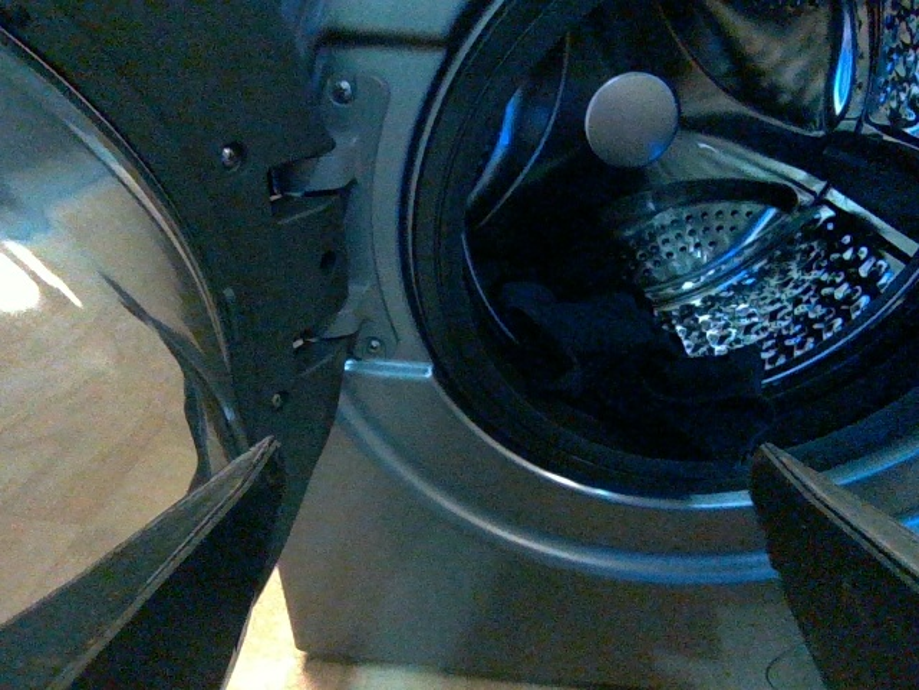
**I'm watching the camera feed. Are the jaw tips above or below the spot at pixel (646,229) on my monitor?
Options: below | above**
below

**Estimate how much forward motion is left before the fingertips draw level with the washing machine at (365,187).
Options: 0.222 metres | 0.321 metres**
0.222 metres

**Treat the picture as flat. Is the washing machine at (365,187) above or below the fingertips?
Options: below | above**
above

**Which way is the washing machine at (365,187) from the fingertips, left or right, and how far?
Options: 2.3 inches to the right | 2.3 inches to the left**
2.3 inches to the left

